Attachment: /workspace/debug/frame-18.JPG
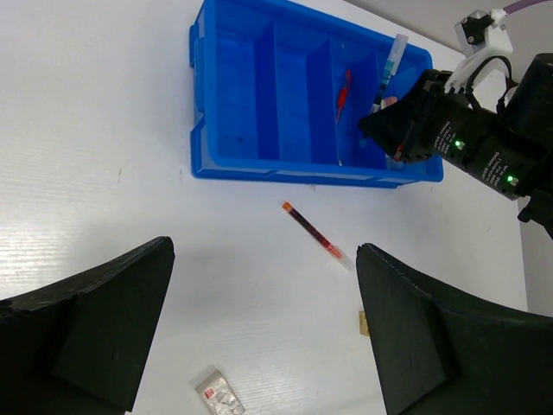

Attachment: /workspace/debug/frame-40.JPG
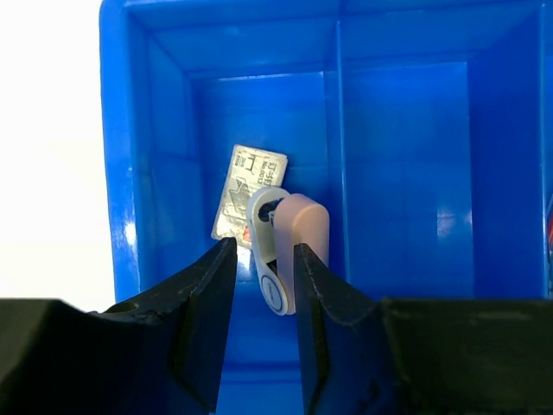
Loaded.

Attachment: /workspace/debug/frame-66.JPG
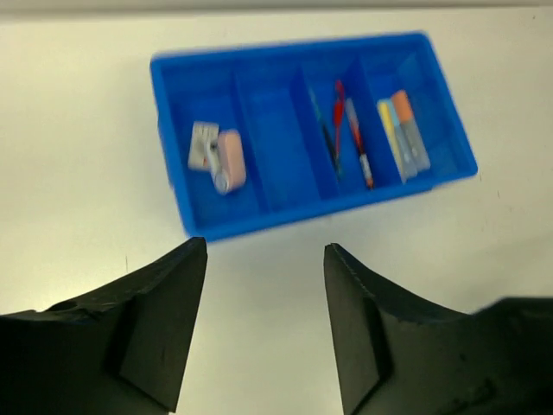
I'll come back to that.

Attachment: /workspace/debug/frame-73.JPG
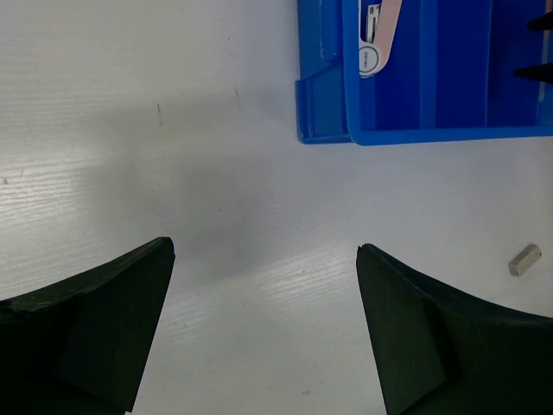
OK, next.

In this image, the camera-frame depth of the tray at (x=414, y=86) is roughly 0.33 meters.
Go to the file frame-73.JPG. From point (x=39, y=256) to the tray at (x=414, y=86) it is 0.35 meters.
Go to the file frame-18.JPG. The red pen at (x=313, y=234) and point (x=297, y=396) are 0.21 meters apart.
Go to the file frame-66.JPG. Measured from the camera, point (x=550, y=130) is 0.56 meters away.
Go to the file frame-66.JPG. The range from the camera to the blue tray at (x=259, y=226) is 0.34 meters.
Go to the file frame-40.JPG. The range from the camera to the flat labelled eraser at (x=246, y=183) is 0.19 meters.
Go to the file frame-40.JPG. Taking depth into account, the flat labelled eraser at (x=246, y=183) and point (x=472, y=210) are 0.13 meters apart.
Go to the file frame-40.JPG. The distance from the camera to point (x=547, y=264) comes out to 0.14 meters.
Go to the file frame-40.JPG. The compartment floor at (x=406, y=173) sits 0.20 meters from the camera.
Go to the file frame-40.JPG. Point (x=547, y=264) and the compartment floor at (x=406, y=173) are 0.08 meters apart.
